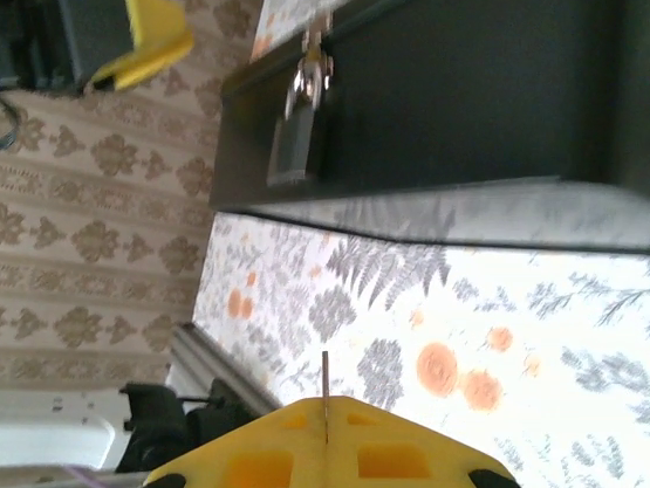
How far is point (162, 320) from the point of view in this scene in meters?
0.799

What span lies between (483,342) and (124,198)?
62.6cm

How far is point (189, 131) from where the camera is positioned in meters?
0.782

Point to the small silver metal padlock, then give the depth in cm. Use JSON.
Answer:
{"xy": [294, 139], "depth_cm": 18.4}

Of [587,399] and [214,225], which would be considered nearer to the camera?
[587,399]

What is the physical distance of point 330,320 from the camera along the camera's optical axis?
17.75 inches

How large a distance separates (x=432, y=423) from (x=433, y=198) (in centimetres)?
24.0

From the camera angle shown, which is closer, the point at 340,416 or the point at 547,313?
the point at 340,416

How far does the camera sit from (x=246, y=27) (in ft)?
2.664

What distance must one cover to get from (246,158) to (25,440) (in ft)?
1.116

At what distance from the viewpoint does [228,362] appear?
619mm

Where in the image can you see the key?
(326,383)

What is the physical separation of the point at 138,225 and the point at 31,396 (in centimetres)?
38.7

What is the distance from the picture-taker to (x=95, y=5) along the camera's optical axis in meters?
0.234

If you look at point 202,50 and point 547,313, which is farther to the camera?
point 202,50

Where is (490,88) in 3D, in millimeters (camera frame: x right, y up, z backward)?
(45, 42, -125)

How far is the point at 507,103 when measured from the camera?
0.392ft

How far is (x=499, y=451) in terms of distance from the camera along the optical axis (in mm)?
288

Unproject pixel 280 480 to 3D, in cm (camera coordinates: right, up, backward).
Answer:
(-0.7, -3.8, -7.2)
